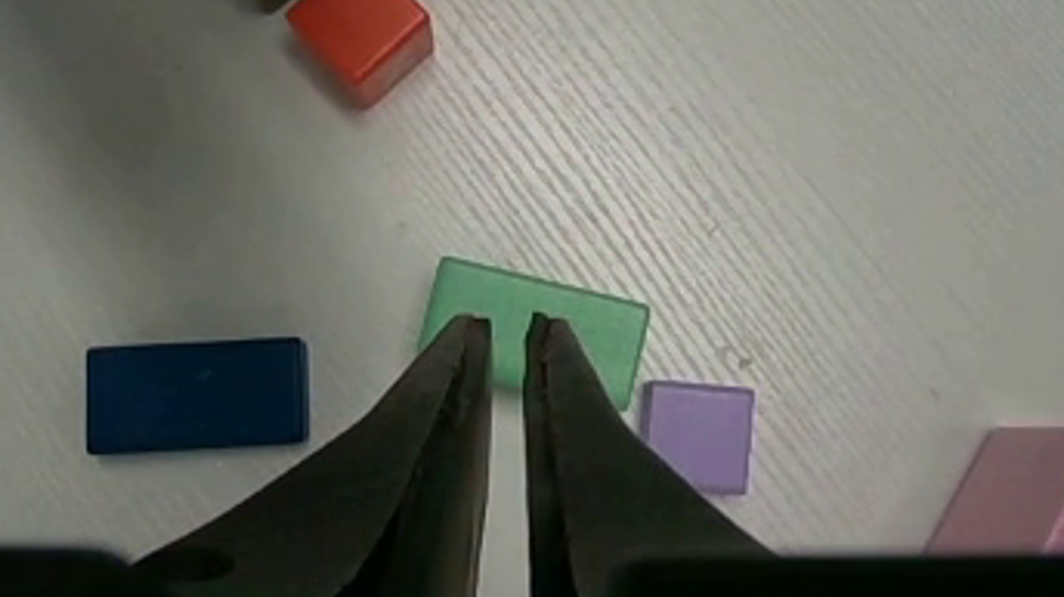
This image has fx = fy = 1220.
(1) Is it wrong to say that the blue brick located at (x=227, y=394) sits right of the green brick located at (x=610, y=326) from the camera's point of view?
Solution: yes
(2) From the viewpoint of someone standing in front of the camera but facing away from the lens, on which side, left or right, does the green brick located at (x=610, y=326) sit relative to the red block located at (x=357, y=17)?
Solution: right
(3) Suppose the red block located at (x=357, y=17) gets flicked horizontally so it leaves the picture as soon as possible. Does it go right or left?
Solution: left
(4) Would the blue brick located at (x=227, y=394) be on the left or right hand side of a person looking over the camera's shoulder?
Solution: left
